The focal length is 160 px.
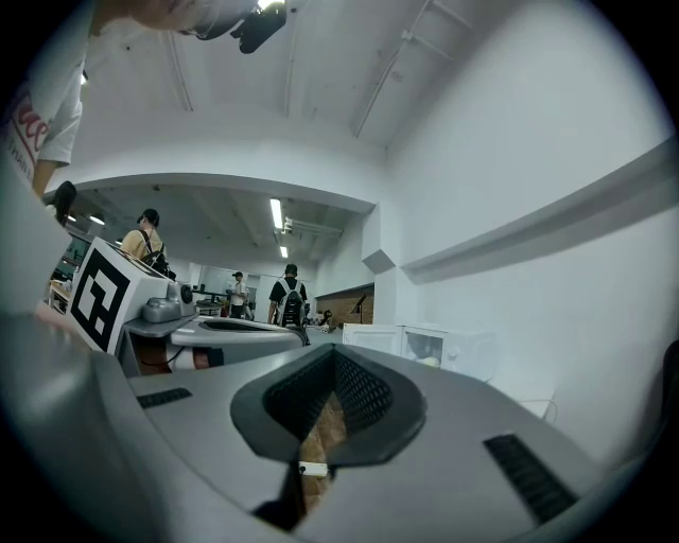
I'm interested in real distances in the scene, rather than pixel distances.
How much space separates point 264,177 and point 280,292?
135.2 centimetres

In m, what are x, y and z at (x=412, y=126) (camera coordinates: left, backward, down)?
(-0.803, -1.328, -1.543)

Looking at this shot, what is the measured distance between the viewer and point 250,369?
62mm

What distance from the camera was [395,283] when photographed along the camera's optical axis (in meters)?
1.362

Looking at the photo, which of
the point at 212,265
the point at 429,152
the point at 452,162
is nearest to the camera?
the point at 452,162

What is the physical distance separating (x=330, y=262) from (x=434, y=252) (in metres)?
3.739

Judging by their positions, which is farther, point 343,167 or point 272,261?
point 272,261

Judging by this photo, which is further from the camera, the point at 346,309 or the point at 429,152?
the point at 346,309

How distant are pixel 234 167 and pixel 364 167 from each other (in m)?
1.402

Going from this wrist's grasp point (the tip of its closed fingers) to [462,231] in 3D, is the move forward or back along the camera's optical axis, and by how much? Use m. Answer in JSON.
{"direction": "forward", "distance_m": 0.686}

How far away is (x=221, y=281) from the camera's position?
484.8 cm

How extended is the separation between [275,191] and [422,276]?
5.322ft

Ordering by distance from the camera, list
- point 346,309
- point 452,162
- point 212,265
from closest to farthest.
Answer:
point 452,162 < point 346,309 < point 212,265

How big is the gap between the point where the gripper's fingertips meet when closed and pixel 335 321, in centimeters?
380.2

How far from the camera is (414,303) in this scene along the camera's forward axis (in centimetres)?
132.7

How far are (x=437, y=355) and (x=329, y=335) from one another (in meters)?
1.281

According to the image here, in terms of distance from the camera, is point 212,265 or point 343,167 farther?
point 212,265

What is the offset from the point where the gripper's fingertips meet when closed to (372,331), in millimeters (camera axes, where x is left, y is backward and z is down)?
(-202, -764, 317)

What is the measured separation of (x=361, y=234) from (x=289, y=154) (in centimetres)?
163.1

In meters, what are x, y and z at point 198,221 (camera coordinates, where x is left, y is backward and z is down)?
(4.812, -4.350, -1.581)

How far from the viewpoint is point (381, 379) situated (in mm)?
65

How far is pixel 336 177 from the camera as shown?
1542 mm

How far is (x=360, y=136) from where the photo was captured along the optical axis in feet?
5.753

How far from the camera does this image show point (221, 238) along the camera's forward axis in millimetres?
5084

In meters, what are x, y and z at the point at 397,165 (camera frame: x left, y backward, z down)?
(-0.673, -1.607, -1.168)

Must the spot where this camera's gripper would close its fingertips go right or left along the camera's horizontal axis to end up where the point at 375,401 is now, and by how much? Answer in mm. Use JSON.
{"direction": "right", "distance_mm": 24}

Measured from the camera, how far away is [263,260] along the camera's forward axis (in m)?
5.454
